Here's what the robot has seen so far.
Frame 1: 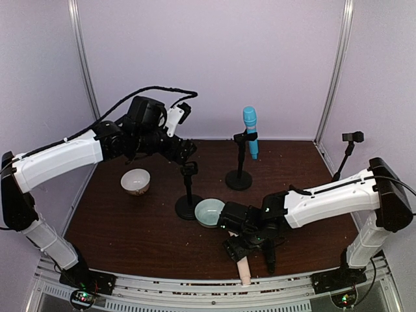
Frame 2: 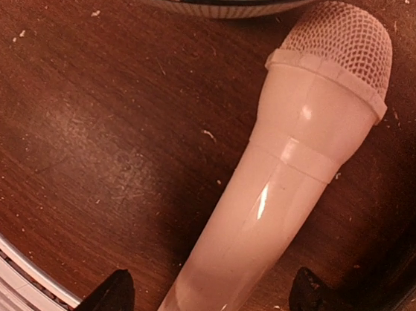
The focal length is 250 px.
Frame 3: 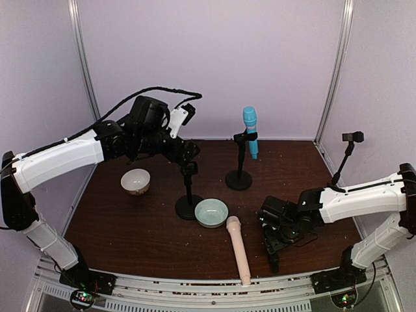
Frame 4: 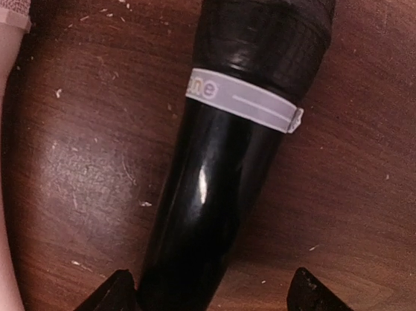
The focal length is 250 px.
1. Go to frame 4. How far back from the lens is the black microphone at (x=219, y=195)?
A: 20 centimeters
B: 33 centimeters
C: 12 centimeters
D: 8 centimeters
D: 8 centimeters
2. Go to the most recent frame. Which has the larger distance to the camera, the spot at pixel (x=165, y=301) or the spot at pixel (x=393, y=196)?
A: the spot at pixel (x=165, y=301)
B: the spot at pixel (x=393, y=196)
B: the spot at pixel (x=393, y=196)
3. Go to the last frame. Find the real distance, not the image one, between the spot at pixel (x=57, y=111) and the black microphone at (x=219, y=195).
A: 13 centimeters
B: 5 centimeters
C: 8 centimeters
C: 8 centimeters
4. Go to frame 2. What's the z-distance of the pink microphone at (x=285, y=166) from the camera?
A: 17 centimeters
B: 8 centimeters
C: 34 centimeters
B: 8 centimeters
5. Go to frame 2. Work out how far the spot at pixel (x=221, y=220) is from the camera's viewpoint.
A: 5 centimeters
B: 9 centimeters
B: 9 centimeters
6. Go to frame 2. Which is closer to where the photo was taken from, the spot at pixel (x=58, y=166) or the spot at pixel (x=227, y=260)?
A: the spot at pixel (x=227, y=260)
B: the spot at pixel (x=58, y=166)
A: the spot at pixel (x=227, y=260)
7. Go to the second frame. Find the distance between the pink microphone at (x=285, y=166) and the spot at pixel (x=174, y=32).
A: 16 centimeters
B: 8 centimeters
B: 8 centimeters
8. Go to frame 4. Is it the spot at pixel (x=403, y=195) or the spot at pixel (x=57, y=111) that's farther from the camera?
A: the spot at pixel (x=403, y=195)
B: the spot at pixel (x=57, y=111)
A: the spot at pixel (x=403, y=195)
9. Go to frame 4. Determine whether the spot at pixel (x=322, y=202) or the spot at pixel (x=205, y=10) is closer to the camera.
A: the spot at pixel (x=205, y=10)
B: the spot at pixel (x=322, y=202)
A: the spot at pixel (x=205, y=10)
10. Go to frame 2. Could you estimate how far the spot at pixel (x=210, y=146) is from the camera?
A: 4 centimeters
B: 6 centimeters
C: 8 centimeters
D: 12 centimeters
D: 12 centimeters
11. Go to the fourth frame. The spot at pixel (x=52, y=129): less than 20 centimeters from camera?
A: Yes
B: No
A: Yes
